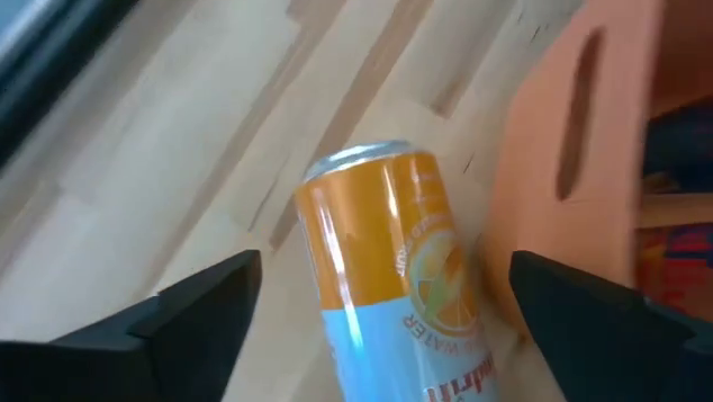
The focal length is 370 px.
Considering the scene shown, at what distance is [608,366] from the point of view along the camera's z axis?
0.232 ft

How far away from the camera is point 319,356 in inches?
7.09

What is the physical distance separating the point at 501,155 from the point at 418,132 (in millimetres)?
46

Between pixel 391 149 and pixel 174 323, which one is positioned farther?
pixel 391 149

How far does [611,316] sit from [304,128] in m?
0.160

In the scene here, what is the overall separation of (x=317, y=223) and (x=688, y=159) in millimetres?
175

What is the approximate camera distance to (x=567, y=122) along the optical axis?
0.124 metres

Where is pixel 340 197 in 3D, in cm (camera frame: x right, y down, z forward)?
(-0.6, -0.1, 13.0)

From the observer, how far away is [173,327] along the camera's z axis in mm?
64

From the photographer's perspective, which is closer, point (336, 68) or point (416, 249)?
point (416, 249)

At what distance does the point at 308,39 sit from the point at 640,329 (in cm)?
19.4

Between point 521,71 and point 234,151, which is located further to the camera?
point 521,71

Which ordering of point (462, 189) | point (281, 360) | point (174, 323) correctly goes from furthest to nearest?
point (462, 189) > point (281, 360) > point (174, 323)

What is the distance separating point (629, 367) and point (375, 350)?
7.7 centimetres

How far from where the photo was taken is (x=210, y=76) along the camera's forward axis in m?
0.194

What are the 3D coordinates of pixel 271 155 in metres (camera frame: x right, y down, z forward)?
(-0.045, -0.024, 0.192)

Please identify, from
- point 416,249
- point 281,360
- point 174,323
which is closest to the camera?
point 174,323

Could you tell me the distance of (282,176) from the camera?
19.1 cm

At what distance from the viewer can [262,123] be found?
0.634ft

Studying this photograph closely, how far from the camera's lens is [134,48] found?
0.191m

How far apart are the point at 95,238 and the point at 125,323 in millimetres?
144

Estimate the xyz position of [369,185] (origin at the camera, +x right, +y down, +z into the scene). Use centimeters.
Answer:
(0.5, -0.5, 12.8)

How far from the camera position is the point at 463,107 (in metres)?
0.207
